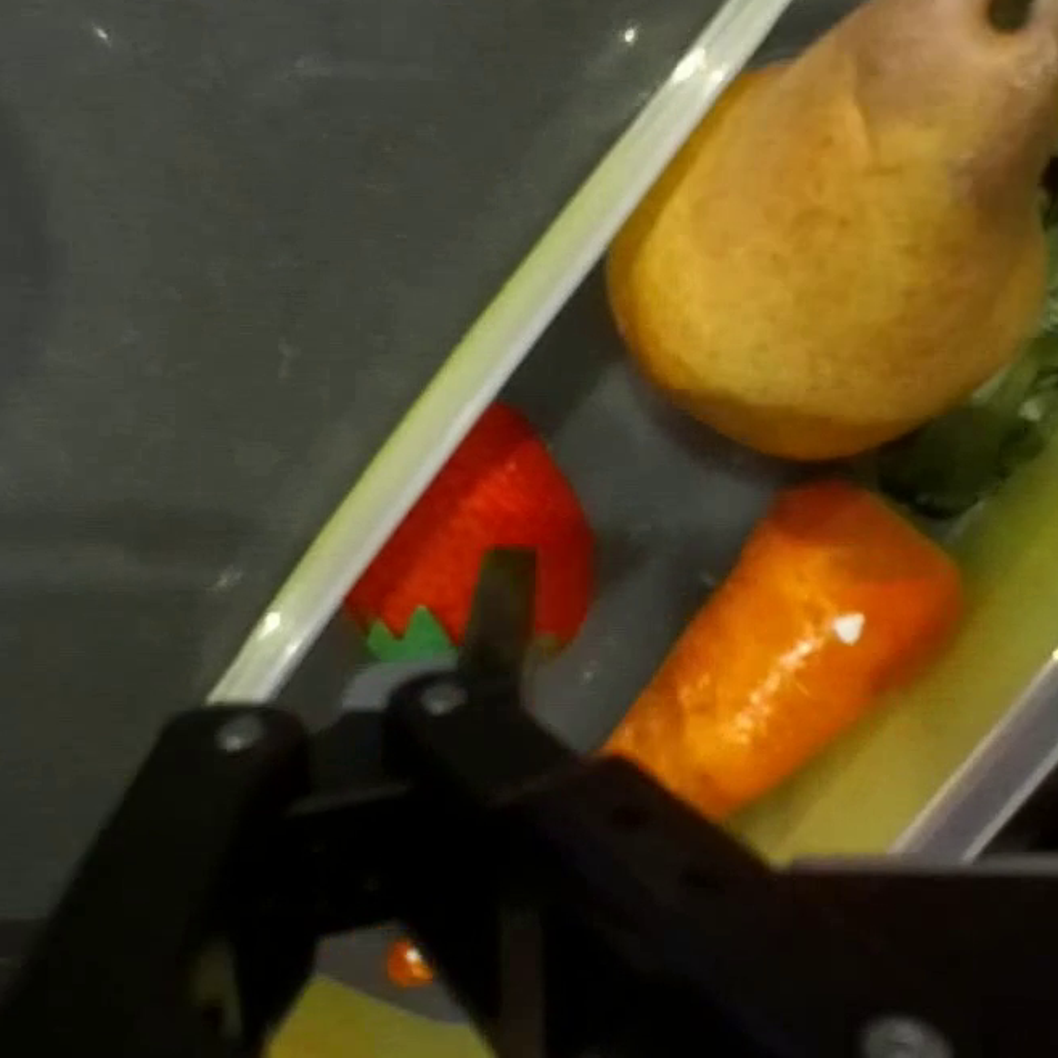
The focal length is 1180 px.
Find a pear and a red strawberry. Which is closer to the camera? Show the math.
Pear: pixel (854, 237), depth ~ 15.7 cm
Red strawberry: pixel (502, 513), depth ~ 21.5 cm
Comparison: 15.7 < 21.5
Closer to the camera: pear
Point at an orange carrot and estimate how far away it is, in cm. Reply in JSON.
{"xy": [798, 623], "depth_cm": 20.9}
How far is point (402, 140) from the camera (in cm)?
21.6
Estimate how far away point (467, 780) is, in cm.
10.3
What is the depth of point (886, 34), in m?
0.140
